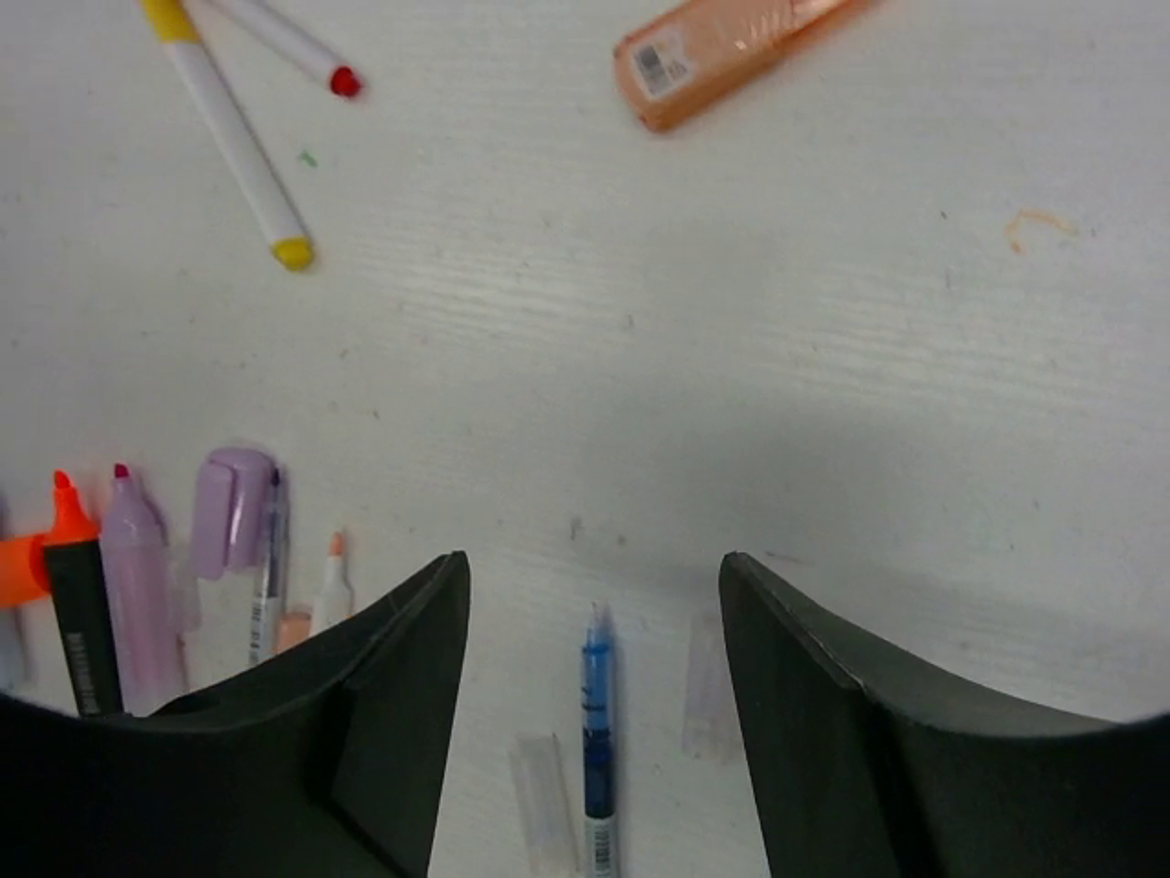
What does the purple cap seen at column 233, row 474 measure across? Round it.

about 0.02 m

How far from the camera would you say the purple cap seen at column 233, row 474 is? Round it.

about 0.24 m

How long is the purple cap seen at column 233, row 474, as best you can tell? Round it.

about 0.05 m

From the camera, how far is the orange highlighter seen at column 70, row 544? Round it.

about 0.27 m

